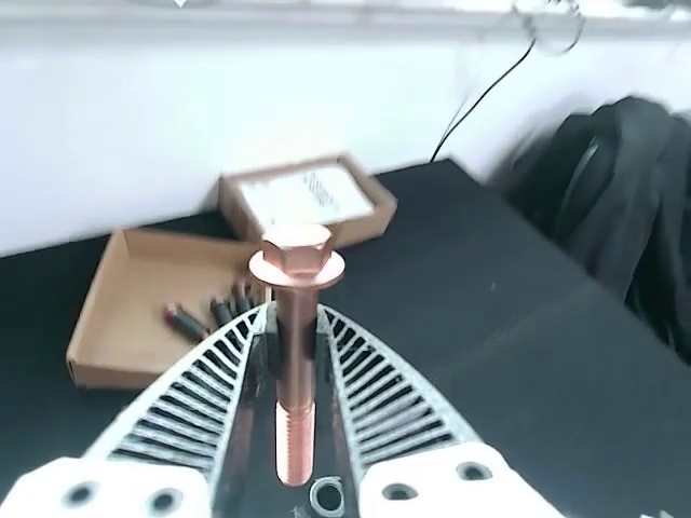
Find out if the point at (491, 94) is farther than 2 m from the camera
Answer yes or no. no
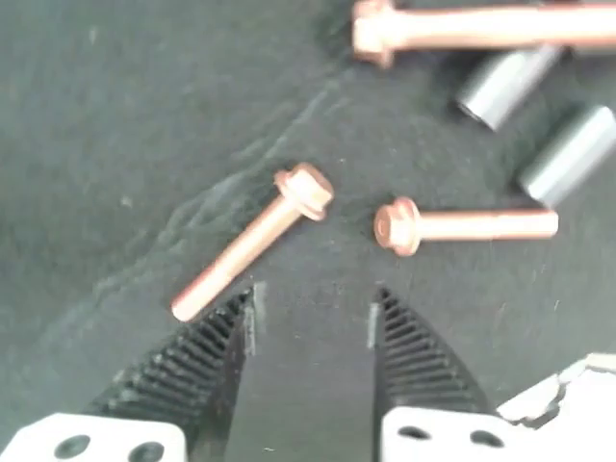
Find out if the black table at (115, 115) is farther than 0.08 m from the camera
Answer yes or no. yes
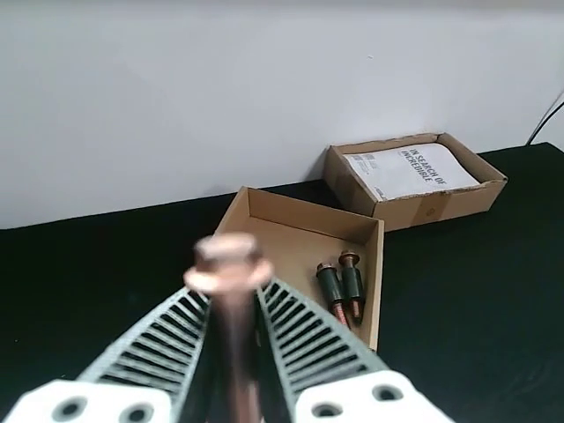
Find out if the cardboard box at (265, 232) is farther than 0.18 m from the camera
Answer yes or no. yes
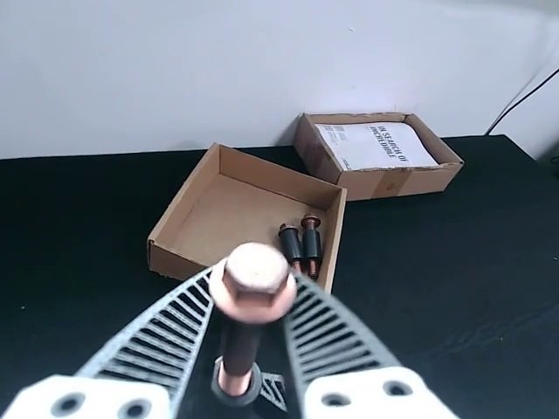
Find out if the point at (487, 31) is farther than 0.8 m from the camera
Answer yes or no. no
